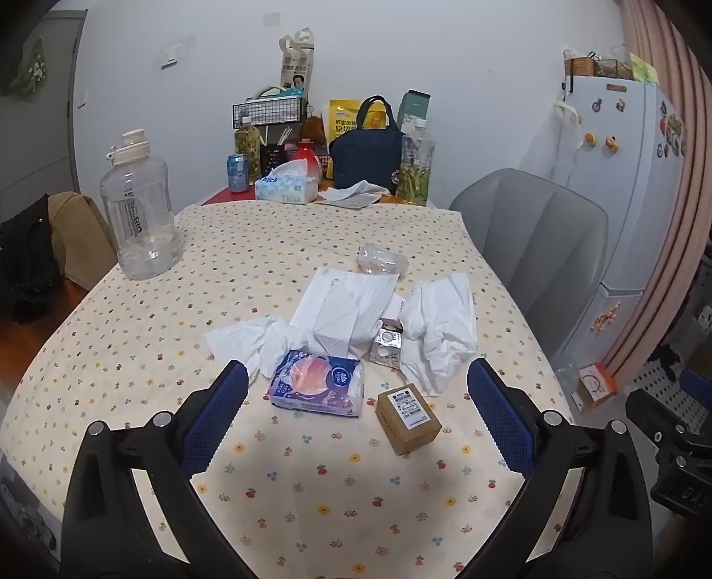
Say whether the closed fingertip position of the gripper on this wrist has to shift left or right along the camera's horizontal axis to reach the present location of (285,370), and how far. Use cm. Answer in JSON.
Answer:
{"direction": "left", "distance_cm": 5.8}

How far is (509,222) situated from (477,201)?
10.9 centimetres

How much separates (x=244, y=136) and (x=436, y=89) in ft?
2.434

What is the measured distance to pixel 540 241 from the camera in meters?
0.575

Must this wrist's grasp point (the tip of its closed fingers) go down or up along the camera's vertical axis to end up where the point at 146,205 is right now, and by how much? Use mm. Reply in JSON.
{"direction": "up", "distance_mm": 151}

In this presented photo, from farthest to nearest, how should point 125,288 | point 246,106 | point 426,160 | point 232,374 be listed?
point 246,106 > point 426,160 > point 125,288 > point 232,374

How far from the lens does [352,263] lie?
405mm

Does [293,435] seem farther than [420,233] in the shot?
No

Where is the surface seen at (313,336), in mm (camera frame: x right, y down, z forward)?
(-40, 48, 252)

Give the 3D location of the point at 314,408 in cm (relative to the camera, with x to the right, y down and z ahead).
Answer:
(-3.1, 9.5, 19.5)

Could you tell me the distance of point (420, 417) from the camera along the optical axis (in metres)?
0.178

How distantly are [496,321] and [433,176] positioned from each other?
0.904 meters

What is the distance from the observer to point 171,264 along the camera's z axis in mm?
370

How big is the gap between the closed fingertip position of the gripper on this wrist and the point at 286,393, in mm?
101

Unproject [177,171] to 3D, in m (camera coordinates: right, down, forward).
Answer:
(-0.783, -0.500, 0.946)

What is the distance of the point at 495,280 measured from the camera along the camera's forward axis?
401 millimetres

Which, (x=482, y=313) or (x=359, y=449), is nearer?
(x=359, y=449)

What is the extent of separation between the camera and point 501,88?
2.651ft

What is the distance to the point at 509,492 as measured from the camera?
0.459 feet

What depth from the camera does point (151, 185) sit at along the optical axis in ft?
0.966

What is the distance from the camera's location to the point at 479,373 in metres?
0.097

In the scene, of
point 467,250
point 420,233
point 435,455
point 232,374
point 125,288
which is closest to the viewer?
point 232,374

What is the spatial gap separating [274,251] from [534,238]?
0.622m

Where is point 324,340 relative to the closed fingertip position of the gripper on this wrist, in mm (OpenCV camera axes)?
(-28, 15, 115)

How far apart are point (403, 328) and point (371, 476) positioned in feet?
0.437

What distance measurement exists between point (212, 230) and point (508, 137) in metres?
1.181

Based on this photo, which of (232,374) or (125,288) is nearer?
(232,374)
